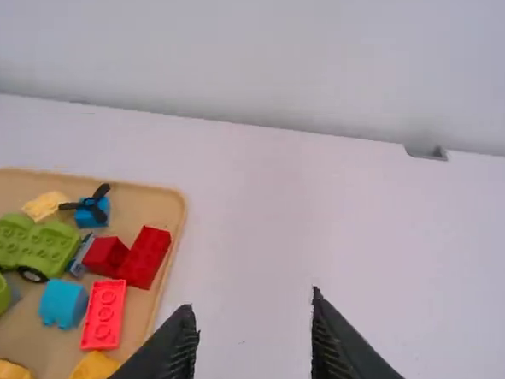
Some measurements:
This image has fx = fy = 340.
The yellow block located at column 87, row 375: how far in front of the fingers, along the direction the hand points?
The remaining forward travel before the fingers are even with the yellow block located at column 87, row 375 is 10.6 centimeters.
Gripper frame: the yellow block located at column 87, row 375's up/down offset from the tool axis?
On the wrist cam picture, the yellow block located at column 87, row 375 is away from where the fingers aim, vertically, by 17.2 centimeters down.
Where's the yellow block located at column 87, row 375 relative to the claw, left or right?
The lateral correction needed for the yellow block located at column 87, row 375 is to the left.
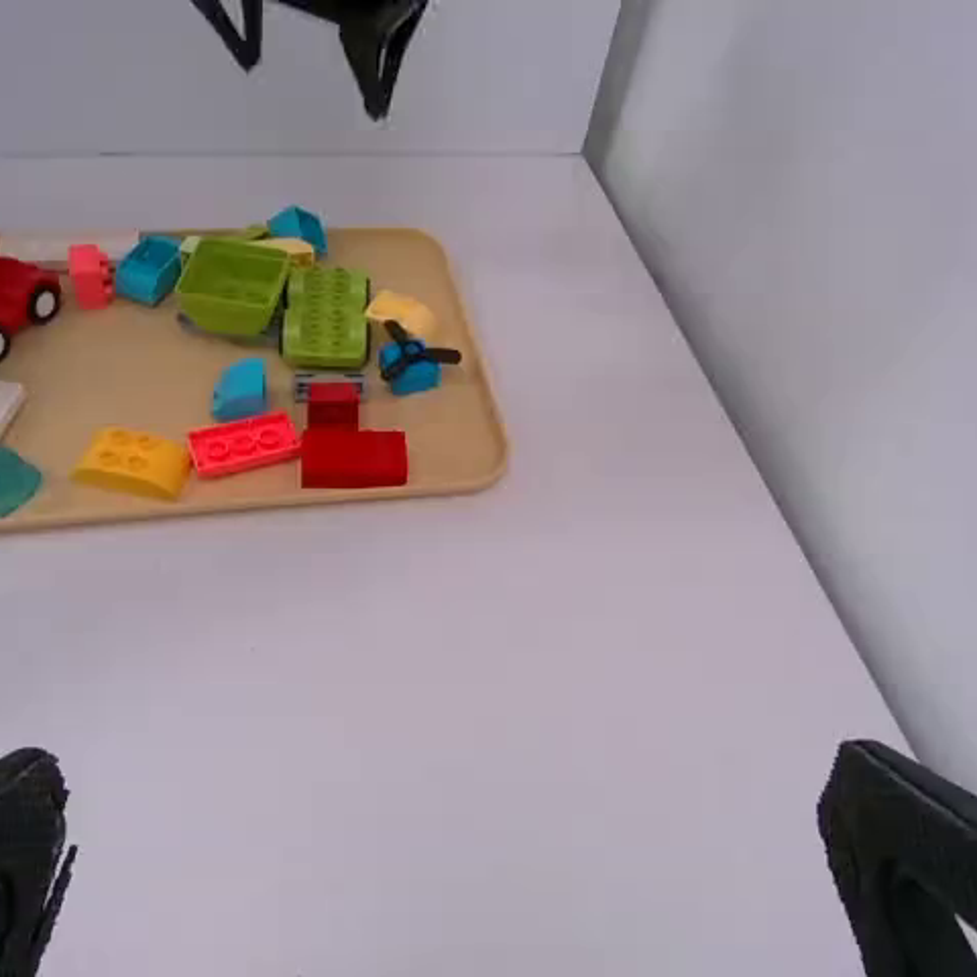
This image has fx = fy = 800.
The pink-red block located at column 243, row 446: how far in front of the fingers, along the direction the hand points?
The remaining forward travel before the fingers are even with the pink-red block located at column 243, row 446 is 38.4 centimeters.
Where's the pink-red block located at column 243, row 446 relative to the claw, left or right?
The lateral correction needed for the pink-red block located at column 243, row 446 is to the left.
